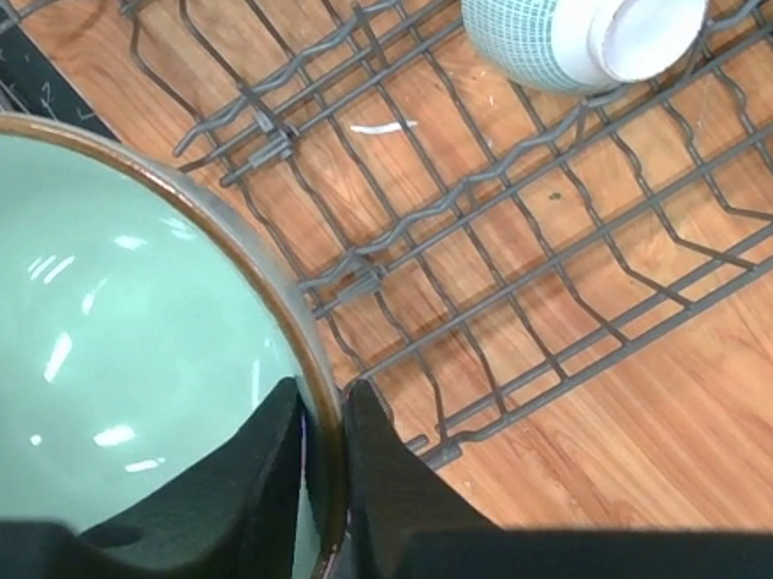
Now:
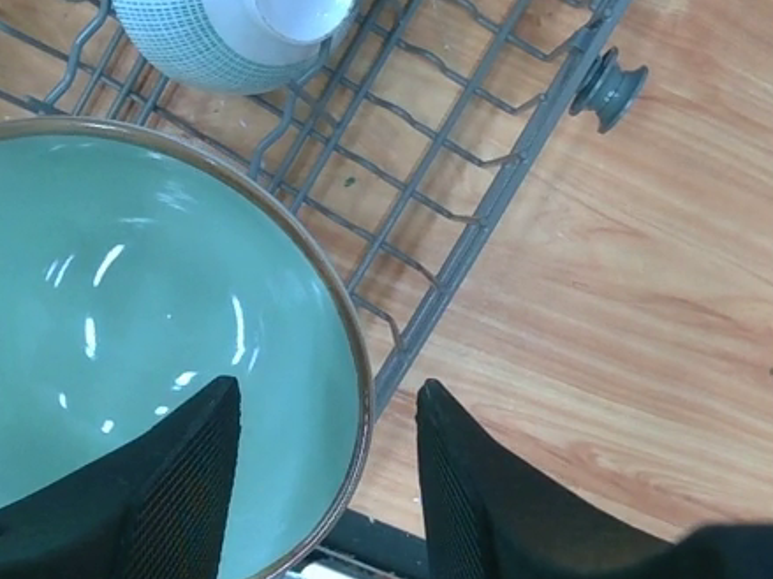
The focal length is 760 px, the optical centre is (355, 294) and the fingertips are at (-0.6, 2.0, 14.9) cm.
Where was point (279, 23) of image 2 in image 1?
[609, 53]
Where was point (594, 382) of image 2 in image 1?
[665, 462]
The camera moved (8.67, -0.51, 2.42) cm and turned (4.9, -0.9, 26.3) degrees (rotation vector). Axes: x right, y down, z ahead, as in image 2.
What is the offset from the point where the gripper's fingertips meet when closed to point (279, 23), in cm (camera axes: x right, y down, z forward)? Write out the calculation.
Same point in image 1: (609, 53)
Lens distortion: small
Corrected for the turn = (609, 53) rotated by (-4.9, 0.9, -26.3) degrees = (499, 33)
Disparity in x = 499 - 279 = 220 px
Pixels from centre = 499 - 355 = 144 px
Depth = (focal length * move right - pixels from centre * move ahead) / disparity = (760 * 8.67 - 144 * 2.42) / 220 = (6589.2 - 348.48) / 220 = 6240.72 / 220 = 28.4 cm
Right of the camera = (x - centre x) * depth / focal length = (279 - 355) * 28.4 / 760 = -2.8 cm
Down from the camera = (y - centre y) * depth / focal length = (23 - 294) * 28.4 / 760 = -10.1 cm
From the fingertips = (right, down, depth) - fingertips = (-2.8, -10.1, 28.4) - (-0.6, 2.0, 14.9) = (-2.2, -12.1, 13.5) cm
If I closed now, would that point be between the fingertips? no
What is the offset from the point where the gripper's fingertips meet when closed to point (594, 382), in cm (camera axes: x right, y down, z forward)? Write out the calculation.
Same point in image 1: (665, 462)
Lens distortion: small
Corrected for the turn = (665, 462) rotated by (-4.9, 0.9, -26.3) degrees = (741, 368)
Disparity in x = 741 - 594 = 147 px
Pixels from centre = 741 - 355 = 386 px
Depth = (focal length * move right - pixels from centre * move ahead) / disparity = (760 * 8.67 - 386 * 2.42) / 147 = (6589.2 - 934.12) / 147 = 5655.08 / 147 = 38.5 cm
Right of the camera = (x - centre x) * depth / focal length = (594 - 355) * 38.5 / 760 = 12.1 cm
Down from the camera = (y - centre y) * depth / focal length = (382 - 294) * 38.5 / 760 = 4.5 cm
From the fingertips = (right, down, depth) - fingertips = (12.1, 4.5, 38.5) - (-0.6, 2.0, 14.9) = (12.7, 2.5, 23.6) cm
If I closed now, would that point be between the fingertips? no
